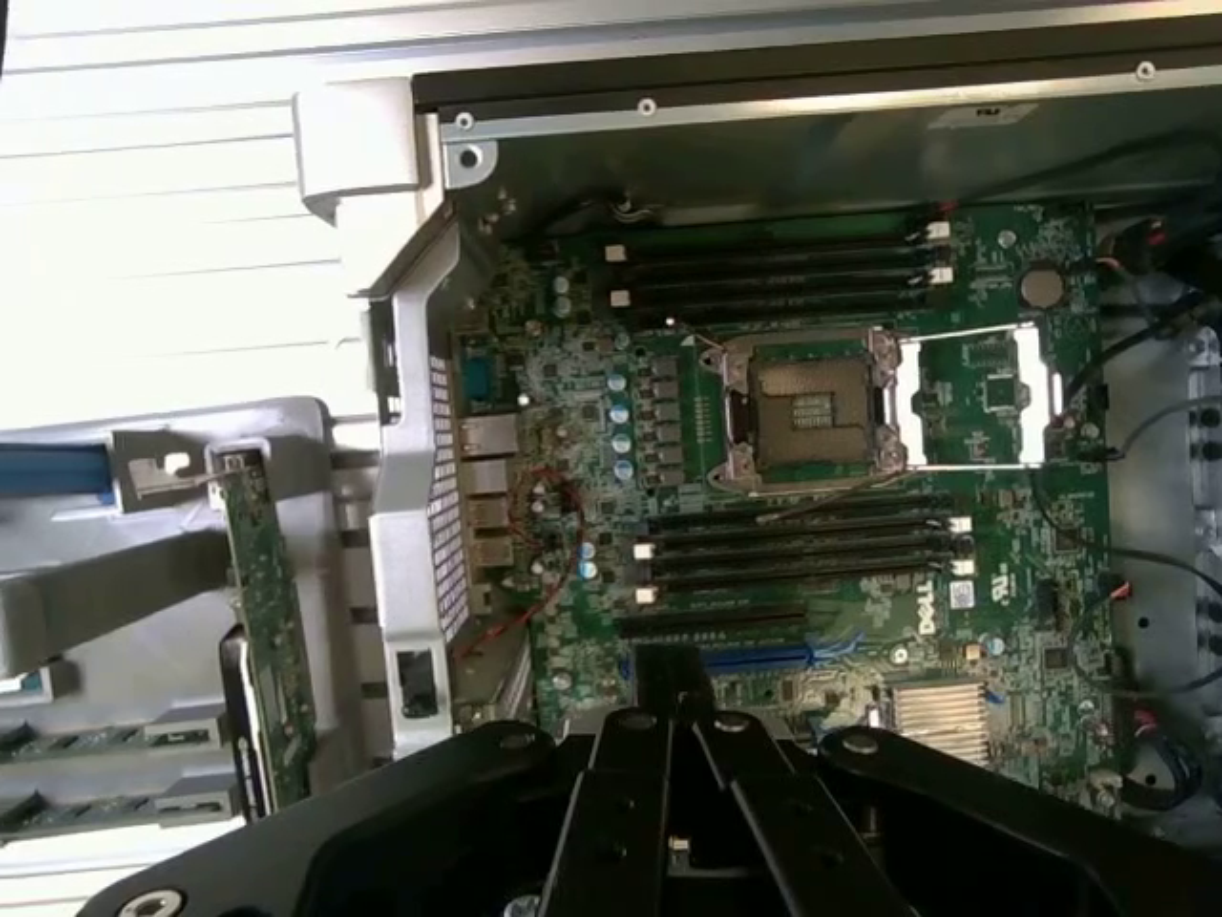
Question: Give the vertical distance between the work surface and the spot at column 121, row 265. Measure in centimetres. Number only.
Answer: 0.0

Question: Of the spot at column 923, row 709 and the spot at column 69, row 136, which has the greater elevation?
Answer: spot at column 923, row 709

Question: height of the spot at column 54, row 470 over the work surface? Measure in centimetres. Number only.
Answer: 7.3

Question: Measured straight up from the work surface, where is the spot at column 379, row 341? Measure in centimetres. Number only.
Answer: 15.2

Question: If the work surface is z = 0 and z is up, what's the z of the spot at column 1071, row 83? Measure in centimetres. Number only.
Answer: 16.2

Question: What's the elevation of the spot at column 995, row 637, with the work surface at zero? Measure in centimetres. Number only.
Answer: 1.6

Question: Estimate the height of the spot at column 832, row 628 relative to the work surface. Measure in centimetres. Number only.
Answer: 1.7

